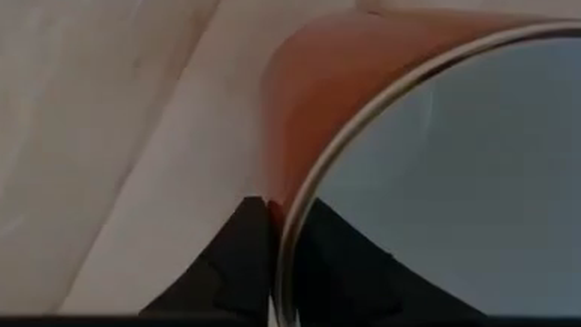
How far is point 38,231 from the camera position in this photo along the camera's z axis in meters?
0.209

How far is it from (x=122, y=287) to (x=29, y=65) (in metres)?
0.110

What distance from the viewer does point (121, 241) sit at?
21.8 cm

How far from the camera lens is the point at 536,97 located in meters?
0.118

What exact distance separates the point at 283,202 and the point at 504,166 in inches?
2.55

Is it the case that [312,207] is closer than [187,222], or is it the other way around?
[312,207]

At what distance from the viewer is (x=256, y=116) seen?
0.672 ft

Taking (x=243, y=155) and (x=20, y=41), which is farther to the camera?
(x=243, y=155)

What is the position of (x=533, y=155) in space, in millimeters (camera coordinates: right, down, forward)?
(60, -2, 127)

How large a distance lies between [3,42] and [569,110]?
188 mm

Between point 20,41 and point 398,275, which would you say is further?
point 20,41

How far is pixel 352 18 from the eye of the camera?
194 mm

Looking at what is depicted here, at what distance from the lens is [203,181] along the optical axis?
0.701 feet

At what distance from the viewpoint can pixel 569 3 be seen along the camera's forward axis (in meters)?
0.210

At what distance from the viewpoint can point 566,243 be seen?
135 mm

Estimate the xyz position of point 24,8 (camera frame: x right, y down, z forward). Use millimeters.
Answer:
(-102, -59, 173)

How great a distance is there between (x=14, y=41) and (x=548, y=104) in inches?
7.09
